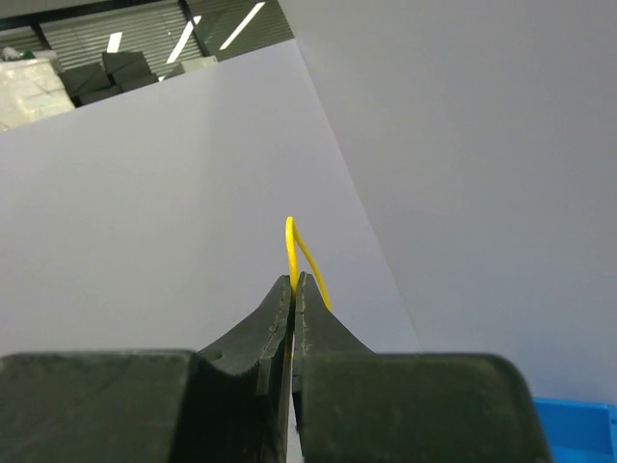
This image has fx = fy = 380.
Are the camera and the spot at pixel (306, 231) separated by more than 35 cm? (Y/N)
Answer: Y
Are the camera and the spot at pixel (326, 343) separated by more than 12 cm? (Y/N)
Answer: N
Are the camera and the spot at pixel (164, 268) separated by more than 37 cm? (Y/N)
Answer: Y
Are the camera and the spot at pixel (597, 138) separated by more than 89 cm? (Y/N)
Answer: N
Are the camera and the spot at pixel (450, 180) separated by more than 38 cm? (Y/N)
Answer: Y
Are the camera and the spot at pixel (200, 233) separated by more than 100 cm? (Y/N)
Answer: N
